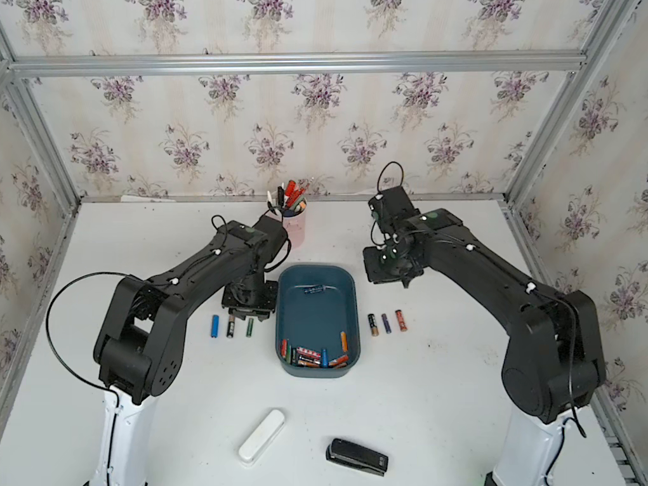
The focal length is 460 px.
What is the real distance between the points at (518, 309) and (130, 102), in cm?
90.1
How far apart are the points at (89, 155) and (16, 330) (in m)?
0.448
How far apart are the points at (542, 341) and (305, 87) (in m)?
0.749
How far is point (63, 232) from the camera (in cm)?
121.6
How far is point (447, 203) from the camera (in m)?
1.236
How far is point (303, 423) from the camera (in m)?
0.860
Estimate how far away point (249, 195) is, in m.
1.262
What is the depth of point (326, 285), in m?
1.043
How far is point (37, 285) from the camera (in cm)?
110.8
